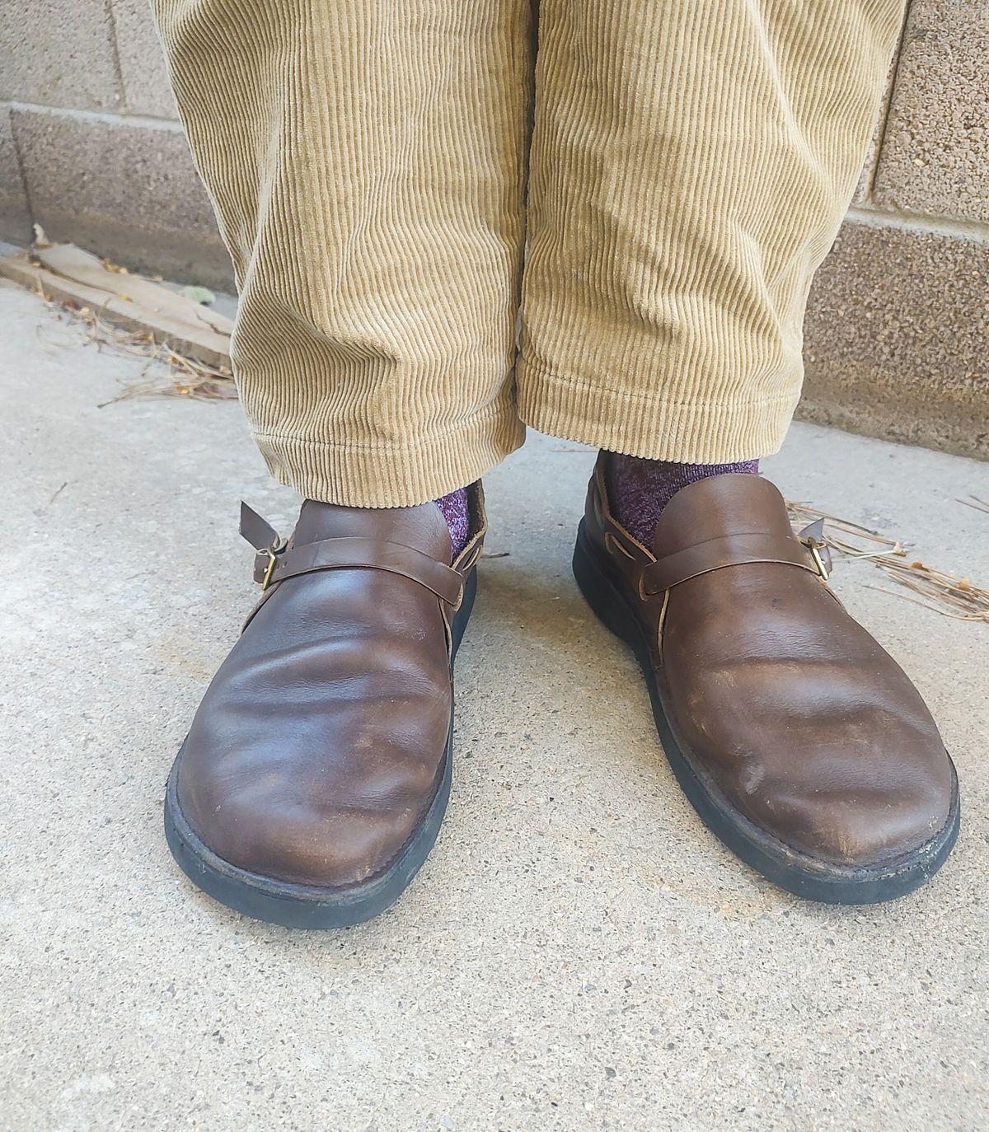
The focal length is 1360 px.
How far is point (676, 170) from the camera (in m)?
0.535
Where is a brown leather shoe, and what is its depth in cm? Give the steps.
Position in the image: (774, 695)
Opposite edges: (601, 460), (910, 889)
Apparent size = √((910 − 601)² + (889 − 460)²) = 529 px
Physical size ≈ 22.1 cm
Depth = focal length × physical size ÷ apparent size = 1360 × 22.1 ÷ 529 = 56.8 cm
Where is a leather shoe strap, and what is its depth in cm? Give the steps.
Position in the image: (360, 559)
Opposite edges: (259, 554), (458, 573)
Apparent size = √((458 − 259)² + (573 − 554)²) = 200 px
Physical size ≈ 8.7 cm
Depth = focal length × physical size ÷ apparent size = 1360 × 8.7 ÷ 200 = 59.2 cm
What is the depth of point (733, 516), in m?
0.604
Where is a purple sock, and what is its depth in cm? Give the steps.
Position in the image: (655, 488)
Opposite edges: (611, 502), (756, 460)
Apparent size = √((756 − 611)² + (502 − 460)²) = 151 px
Physical size ≈ 7.3 cm
Depth = focal length × physical size ÷ apparent size = 1360 × 7.3 ÷ 151 = 65.7 cm
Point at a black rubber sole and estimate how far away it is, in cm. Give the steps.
Position in the image: (729, 817)
Opposite edges: (574, 573), (879, 902)
Apparent size = √((879 − 574)² + (902 − 573)²) = 449 px
Physical size ≈ 17.8 cm
Depth = focal length × physical size ÷ apparent size = 1360 × 17.8 ÷ 449 = 53.9 cm
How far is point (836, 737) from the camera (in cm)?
54.5
